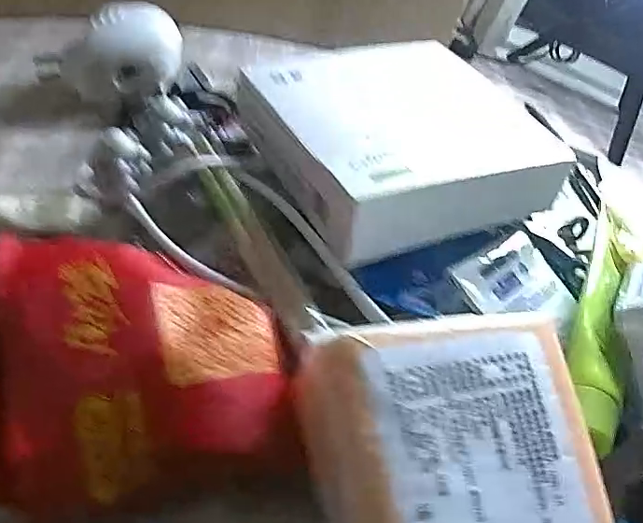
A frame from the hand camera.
From the orange tissue pack at [466, 501] to the white box at [410, 146] it is 150mm.
The direct distance between the white round gadget at [134, 48] and the red pouch at [111, 379] works out to 216mm.
The orange tissue pack at [466, 501] lies at roughly 134mm from the camera.
In this image, the depth of the white round gadget at [134, 48] is roughly 301mm.
The straight-line distance between the point at [545, 157] and the point at [386, 290] is 98mm.
Along the camera's viewing axis, the point at [386, 290] is 236mm out.
The distance between the lens and the red pouch at [111, 379] is 161mm.
